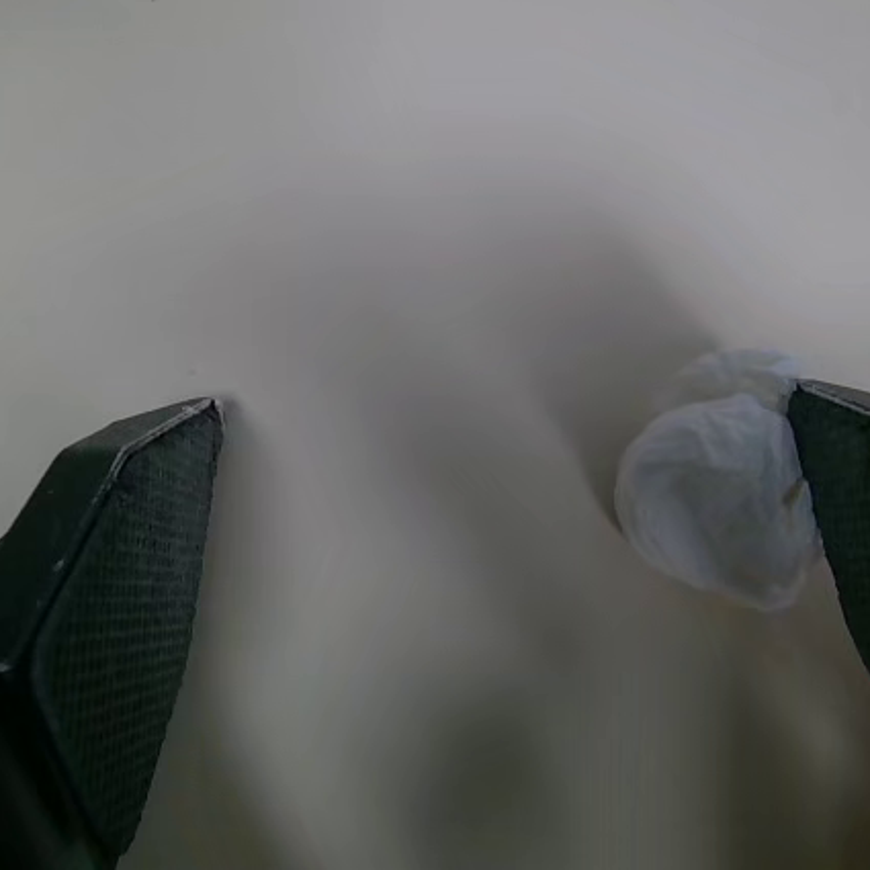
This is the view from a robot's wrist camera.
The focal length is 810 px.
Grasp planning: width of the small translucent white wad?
About 23 millimeters
